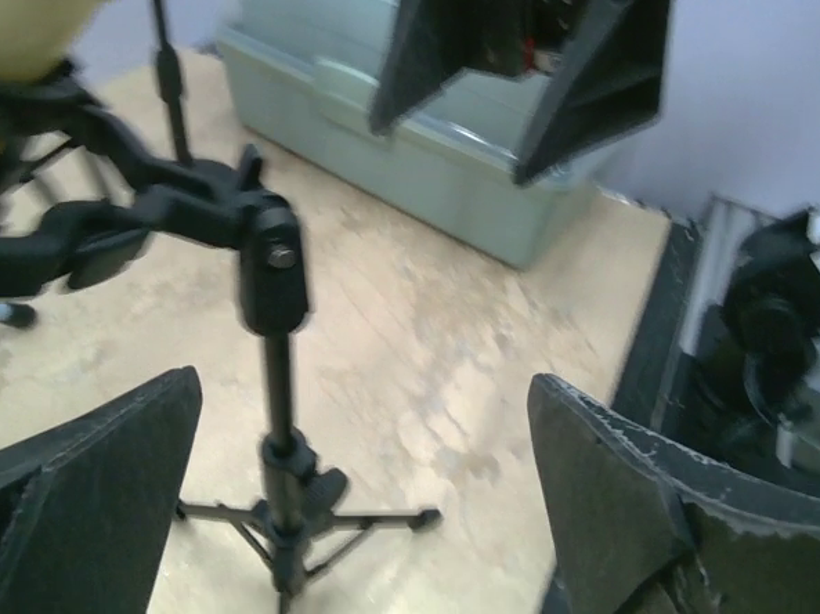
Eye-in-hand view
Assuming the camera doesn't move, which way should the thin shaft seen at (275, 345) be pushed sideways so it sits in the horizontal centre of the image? Right
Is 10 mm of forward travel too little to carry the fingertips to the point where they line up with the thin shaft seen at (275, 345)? Yes
